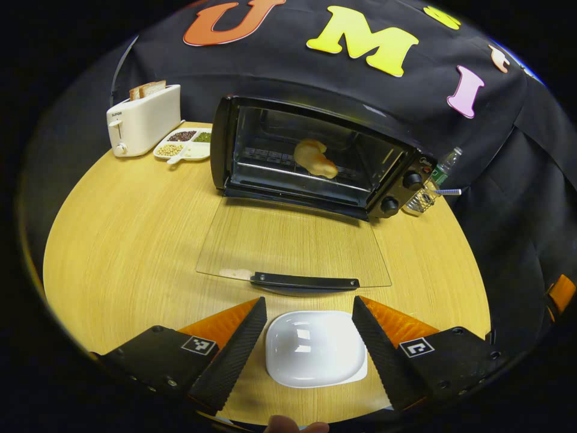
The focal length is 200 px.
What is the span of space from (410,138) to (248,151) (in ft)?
0.944

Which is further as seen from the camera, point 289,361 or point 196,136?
point 196,136

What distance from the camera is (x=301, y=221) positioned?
331mm

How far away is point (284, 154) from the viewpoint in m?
0.359

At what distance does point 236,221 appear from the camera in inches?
11.84

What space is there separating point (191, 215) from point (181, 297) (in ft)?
0.481

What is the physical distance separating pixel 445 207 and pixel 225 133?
0.681 m

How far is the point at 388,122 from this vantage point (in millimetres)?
279

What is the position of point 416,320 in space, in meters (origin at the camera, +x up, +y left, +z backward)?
(-0.076, -0.079, -0.085)

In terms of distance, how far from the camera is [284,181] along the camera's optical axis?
325 mm

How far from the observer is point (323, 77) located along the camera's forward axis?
1.453 ft

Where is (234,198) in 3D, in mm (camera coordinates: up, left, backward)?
(36, 96, -332)

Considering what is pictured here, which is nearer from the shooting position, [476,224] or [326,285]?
[326,285]

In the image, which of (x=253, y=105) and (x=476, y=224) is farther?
(x=476, y=224)

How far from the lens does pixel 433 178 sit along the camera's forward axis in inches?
17.95

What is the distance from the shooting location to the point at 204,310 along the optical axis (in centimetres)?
19.7

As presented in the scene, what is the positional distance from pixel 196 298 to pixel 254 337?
13.6 centimetres
